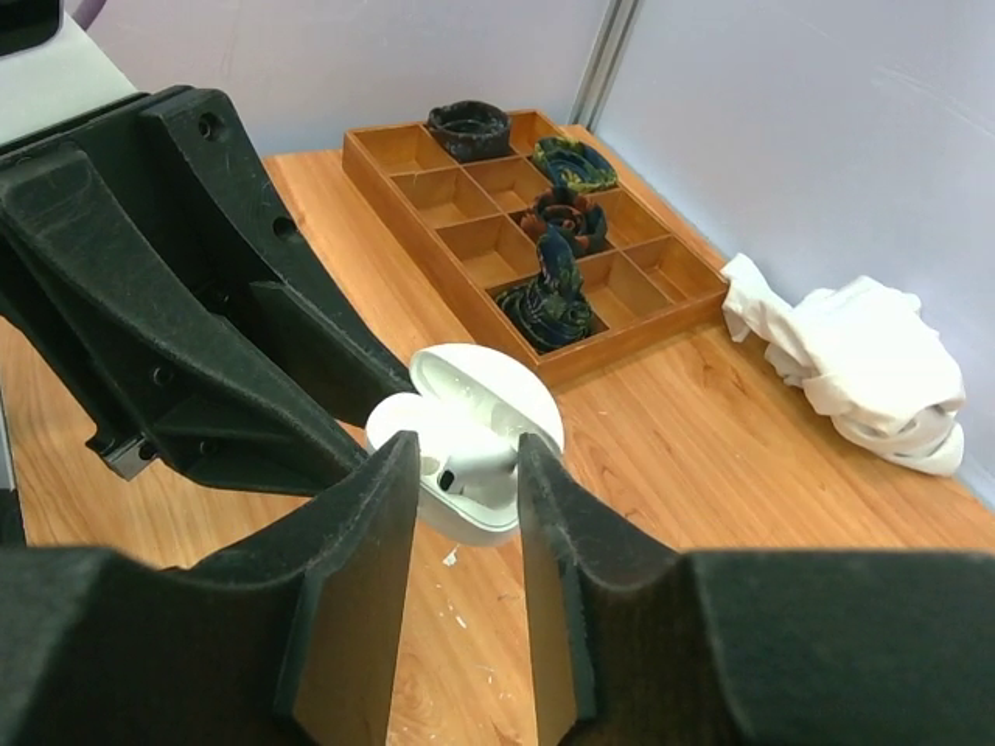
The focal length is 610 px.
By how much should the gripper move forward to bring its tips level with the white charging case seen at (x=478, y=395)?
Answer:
14 millimetres
